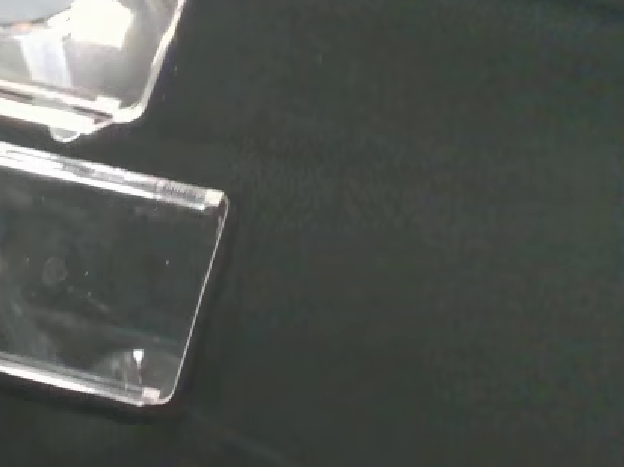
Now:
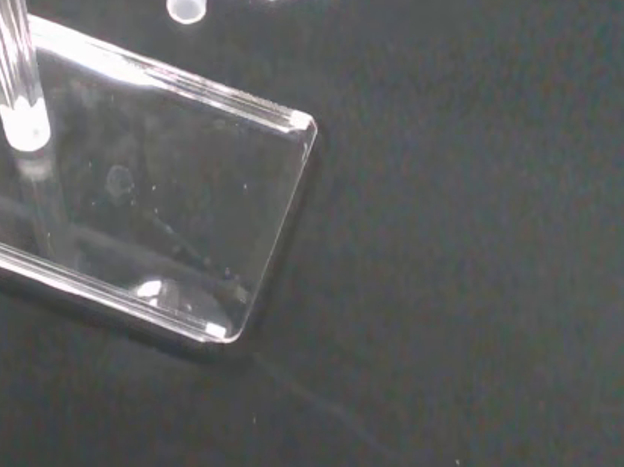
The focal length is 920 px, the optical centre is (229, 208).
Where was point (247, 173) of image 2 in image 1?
[169, 249]
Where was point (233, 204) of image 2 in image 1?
[159, 279]
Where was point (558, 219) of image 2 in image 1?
[451, 257]
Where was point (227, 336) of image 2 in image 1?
[161, 397]
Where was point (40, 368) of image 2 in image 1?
out of view
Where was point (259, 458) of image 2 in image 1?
out of view
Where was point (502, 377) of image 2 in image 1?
[410, 405]
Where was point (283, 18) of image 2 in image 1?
[193, 107]
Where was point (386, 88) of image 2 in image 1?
[289, 158]
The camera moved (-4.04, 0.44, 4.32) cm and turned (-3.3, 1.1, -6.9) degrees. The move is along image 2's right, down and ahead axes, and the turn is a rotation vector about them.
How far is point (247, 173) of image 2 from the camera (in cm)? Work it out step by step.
Match in image 1: (169, 249)
Lens distortion: small
Without the rotation = (169, 249) rotated by (3.3, -1.1, 6.9) degrees = (150, 188)
Shift in x = 150 - 247 = -97 px
Pixels from centre = 150 - 229 = -79 px
Depth = (focal length * move right - pixels from centre * move ahead) / shift = (920 * (-4.04) - (-79) * 4.32) / (-97) = (-3716.8 - (-341.28)) / (-97) = -3375.52 / (-97) = 34.8 cm
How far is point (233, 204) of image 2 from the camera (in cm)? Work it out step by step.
Match in image 1: (159, 279)
Lens distortion: small
Without the rotation = (159, 279) rotated by (3.3, -1.1, 6.9) degrees = (137, 216)
Shift in x = 137 - 233 = -96 px
Pixels from centre = 137 - 229 = -92 px
Depth = (focal length * move right - pixels from centre * move ahead) / shift = (920 * (-4.04) - (-92) * 4.32) / (-96) = (-3716.8 - (-397.44)) / (-96) = -3319.36 / (-96) = 34.6 cm
